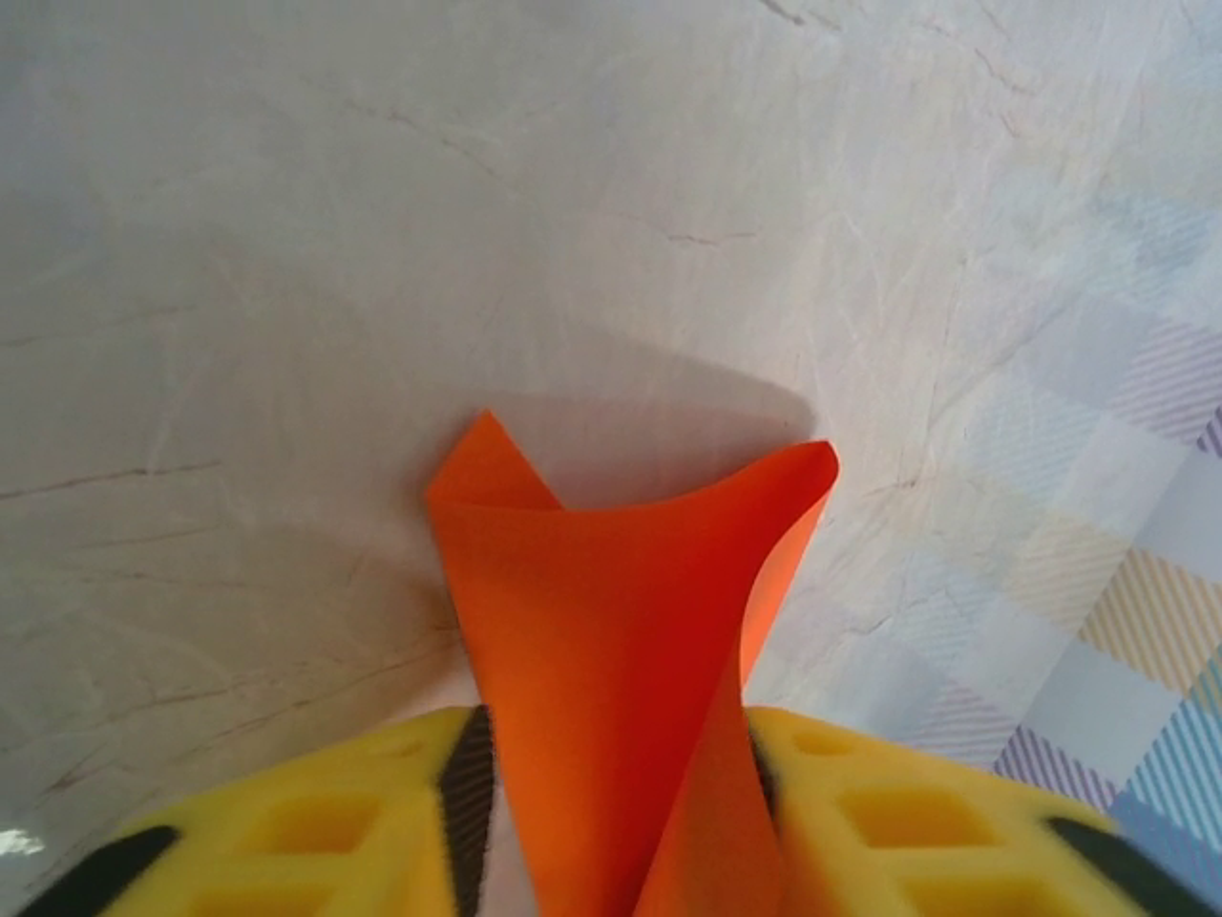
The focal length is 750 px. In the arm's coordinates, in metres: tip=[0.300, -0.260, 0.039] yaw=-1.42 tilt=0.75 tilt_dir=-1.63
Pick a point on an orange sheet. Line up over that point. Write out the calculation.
Orange sheet: pixel (617, 625)
Spot straight below the gripper: (606, 744)
Error right in the image ≈ 0.007 m
Error up in the image ≈ 0.012 m
Image right, in the arm's axes = (cos(yaw), sin(yaw)) = (cos(-1.42), sin(-1.42)) = (0.150, -0.989)
Image up, in the arm's axes = (-sin(yaw), cos(yaw)) = (0.989, 0.150)
Move = error right × image right + error up × image up = 0.007 × (0.150, -0.989) + 0.012 × (0.989, 0.150) = (0.013, -0.005) m
Target = tip + move = (0.300, -0.260) + (0.013, -0.005) = (0.313, -0.265) m
Distance to move = √(0.013² + (-0.005)²) = 0.014 m
Lined up already (within 0.02 m)? 0.014 < 0.02, so yes
